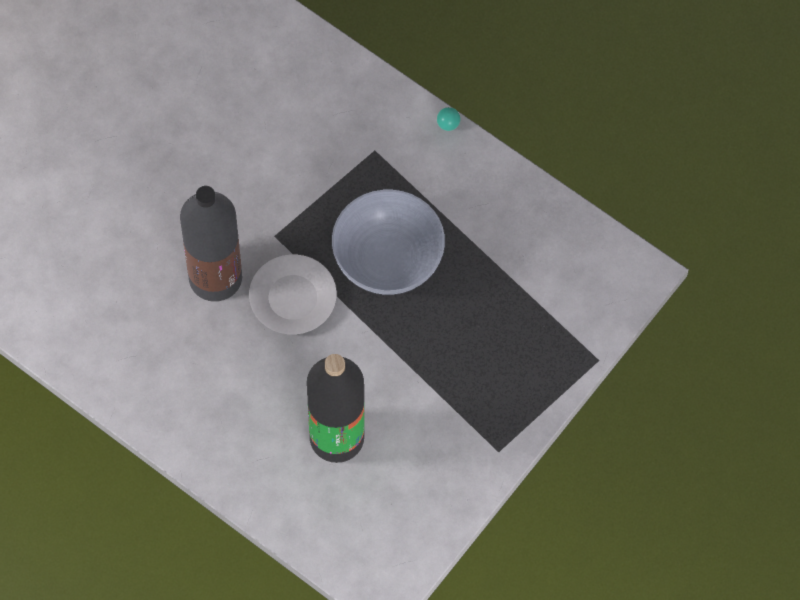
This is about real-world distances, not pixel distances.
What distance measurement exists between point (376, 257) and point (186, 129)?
0.40 metres

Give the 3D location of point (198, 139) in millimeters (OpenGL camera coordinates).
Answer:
(-338, 269, -4703)

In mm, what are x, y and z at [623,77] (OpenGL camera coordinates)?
(464, 462, -5833)

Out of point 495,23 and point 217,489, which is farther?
point 495,23

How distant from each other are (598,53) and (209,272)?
63.85 inches

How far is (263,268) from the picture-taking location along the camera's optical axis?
4.59 metres

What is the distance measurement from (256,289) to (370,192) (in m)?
0.24

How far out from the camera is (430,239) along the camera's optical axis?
4.60 meters

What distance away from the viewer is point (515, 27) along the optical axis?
5878 mm

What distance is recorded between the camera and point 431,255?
180.86 inches

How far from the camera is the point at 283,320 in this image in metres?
4.56

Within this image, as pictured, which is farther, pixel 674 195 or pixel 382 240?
pixel 674 195

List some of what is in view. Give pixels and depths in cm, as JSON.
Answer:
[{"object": "ball", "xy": [448, 119], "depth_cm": 468.1}]

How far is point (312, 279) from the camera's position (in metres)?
4.59

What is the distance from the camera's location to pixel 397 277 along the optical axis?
460.0cm

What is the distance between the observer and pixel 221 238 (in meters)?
4.38

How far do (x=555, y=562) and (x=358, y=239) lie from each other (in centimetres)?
105.9
